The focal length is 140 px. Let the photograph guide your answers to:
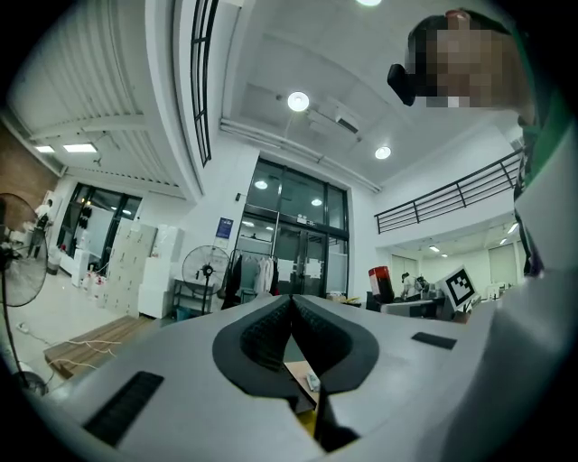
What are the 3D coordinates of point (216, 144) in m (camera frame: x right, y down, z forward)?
(-2.158, -2.533, 3.386)

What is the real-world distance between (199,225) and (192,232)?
0.705 feet

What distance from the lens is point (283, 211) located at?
4.138m

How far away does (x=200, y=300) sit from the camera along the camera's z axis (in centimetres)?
236.6

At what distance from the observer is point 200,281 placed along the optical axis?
2.367m

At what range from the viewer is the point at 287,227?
3996 mm

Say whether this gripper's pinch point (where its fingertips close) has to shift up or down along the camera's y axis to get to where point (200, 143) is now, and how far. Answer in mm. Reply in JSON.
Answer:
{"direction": "up", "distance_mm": 1939}

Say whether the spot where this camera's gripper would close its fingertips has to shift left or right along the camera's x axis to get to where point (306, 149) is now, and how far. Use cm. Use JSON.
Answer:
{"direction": "right", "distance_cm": 56.1}

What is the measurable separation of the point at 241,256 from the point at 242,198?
4.892ft

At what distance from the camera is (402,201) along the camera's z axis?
14.120 ft

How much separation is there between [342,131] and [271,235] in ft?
12.755

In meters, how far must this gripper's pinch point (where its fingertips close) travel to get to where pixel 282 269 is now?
3.690

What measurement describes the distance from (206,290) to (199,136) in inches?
115.89

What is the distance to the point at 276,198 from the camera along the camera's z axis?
4.169m

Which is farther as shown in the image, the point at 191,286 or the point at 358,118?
the point at 358,118

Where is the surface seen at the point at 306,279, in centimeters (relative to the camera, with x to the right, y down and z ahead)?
(51.5, 145.4, 384.3)

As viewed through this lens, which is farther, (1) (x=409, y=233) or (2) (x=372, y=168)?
(2) (x=372, y=168)

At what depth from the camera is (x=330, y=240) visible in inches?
180.79

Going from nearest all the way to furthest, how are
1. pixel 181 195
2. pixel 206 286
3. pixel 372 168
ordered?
pixel 206 286 → pixel 181 195 → pixel 372 168

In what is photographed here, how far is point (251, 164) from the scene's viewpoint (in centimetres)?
371.3

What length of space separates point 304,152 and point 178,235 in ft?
14.184

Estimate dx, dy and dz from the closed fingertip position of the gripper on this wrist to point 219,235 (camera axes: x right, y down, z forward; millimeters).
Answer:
(-1585, 86, 2765)

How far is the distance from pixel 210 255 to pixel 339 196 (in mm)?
4993

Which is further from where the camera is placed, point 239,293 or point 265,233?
point 265,233

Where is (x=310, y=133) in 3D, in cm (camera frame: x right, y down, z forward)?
(78.1, -354.2, 439.2)

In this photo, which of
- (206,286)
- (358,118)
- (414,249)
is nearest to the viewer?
(206,286)

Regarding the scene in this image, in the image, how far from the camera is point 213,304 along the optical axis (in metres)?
2.509
